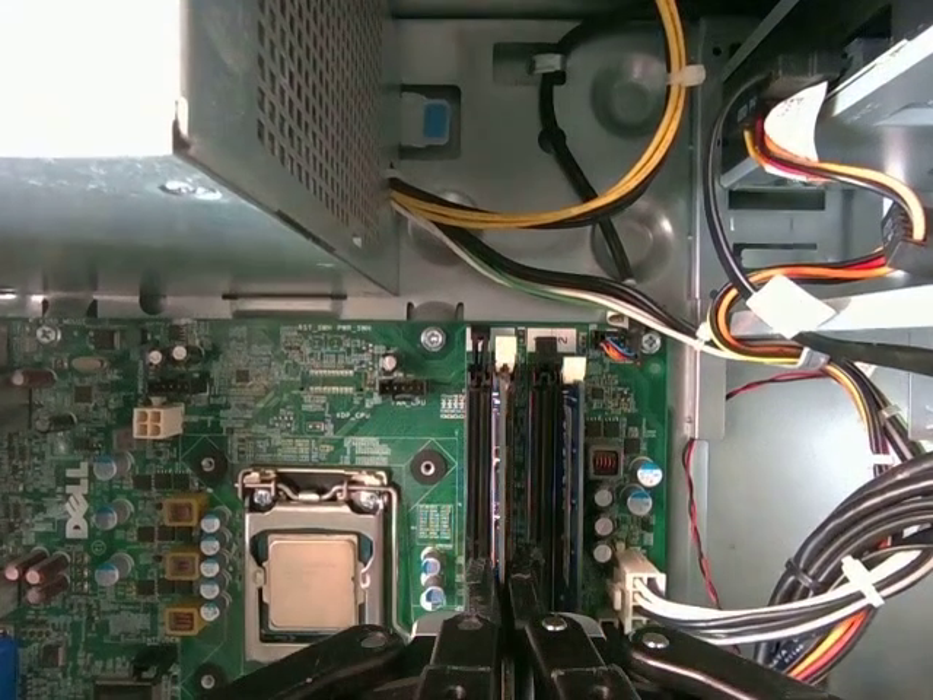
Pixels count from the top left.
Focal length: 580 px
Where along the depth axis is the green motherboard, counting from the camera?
Around 7.7 in
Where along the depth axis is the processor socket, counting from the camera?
Around 7.5 in
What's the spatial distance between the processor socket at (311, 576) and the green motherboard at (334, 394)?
Around 2.4 in
